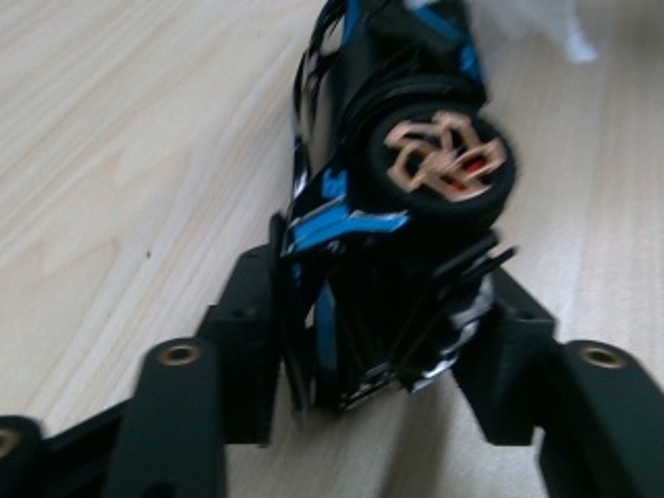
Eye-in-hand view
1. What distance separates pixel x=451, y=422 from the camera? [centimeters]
approx. 10.7 cm
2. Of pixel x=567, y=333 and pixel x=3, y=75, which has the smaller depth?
pixel x=567, y=333
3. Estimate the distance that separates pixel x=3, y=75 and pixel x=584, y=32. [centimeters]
approx. 23.9 cm
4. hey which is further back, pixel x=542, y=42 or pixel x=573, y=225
pixel x=542, y=42
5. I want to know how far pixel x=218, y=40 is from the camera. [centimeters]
approx. 18.9 cm
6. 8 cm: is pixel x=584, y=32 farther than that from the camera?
yes
